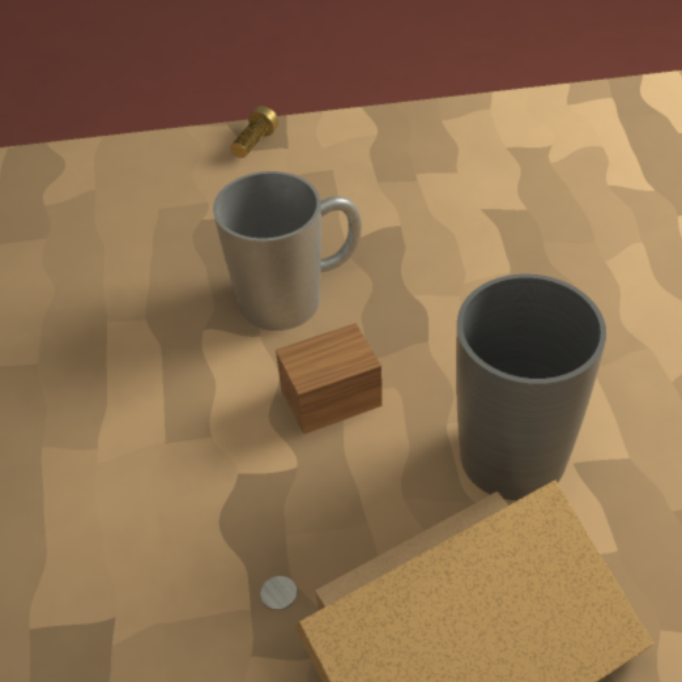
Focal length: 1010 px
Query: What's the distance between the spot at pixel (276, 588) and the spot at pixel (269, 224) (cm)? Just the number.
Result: 28
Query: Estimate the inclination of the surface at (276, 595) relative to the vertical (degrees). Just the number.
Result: 90
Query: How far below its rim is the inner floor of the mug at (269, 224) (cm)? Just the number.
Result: 9
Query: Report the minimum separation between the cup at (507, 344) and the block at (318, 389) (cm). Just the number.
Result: 6
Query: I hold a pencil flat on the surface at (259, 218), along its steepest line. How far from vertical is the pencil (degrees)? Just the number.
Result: 4
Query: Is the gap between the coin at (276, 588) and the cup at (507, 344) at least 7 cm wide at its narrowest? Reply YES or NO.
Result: YES
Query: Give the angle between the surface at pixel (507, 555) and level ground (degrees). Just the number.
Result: 22
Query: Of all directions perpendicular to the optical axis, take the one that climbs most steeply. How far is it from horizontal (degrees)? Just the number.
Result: 42
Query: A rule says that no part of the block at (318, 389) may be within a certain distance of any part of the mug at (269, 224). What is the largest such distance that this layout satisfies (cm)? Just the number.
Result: 5
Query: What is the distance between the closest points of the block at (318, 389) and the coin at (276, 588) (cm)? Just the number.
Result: 11
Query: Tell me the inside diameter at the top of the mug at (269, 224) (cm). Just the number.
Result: 7
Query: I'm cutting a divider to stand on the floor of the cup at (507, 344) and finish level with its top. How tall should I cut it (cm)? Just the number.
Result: 12
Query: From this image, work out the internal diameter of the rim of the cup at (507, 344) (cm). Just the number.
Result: 8
